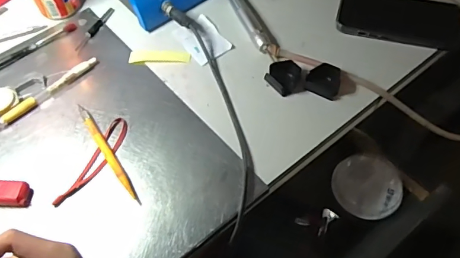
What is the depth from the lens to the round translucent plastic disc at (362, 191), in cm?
51.6
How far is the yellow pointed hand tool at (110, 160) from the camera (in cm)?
43.3
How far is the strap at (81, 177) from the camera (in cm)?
43.0
